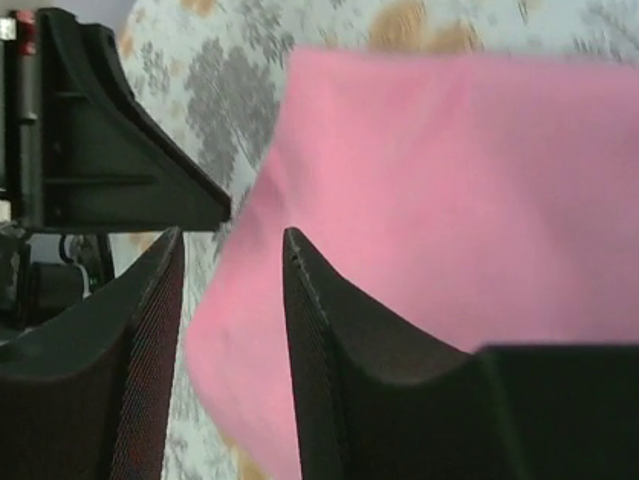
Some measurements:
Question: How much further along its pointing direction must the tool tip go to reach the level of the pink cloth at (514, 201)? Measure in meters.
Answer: 0.049

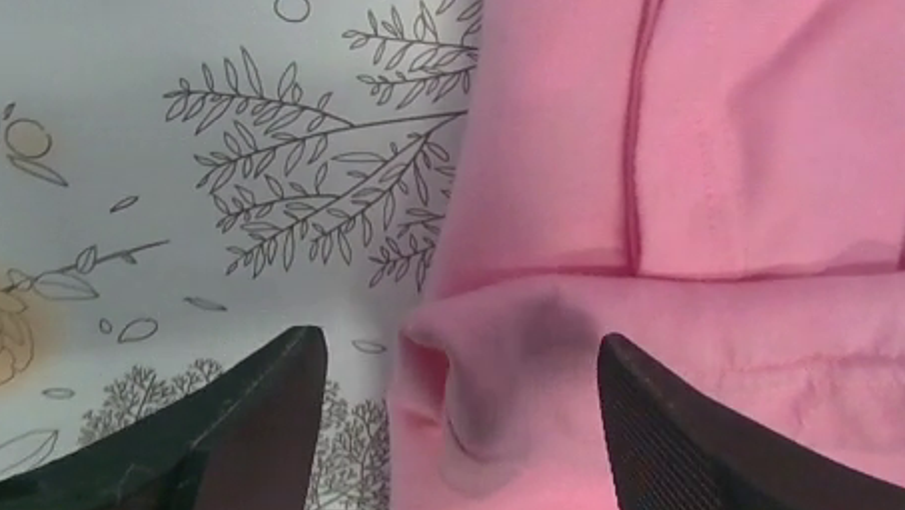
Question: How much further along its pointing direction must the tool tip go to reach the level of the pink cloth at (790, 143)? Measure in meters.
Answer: 0.041

